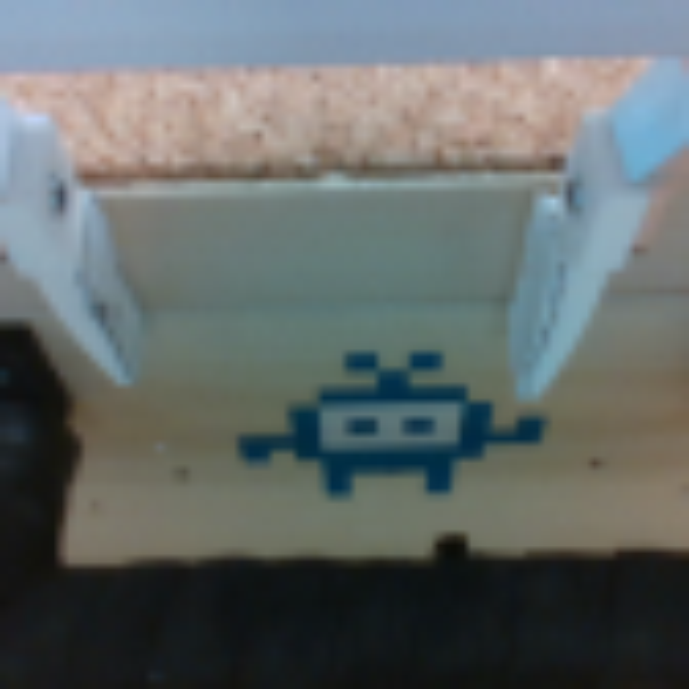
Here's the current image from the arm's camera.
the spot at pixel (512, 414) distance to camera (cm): 26
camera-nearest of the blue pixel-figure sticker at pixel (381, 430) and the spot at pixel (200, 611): spot at pixel (200, 611)
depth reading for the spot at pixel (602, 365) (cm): 24
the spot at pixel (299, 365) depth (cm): 23
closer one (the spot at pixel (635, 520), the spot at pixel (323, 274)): spot at pixel (323, 274)
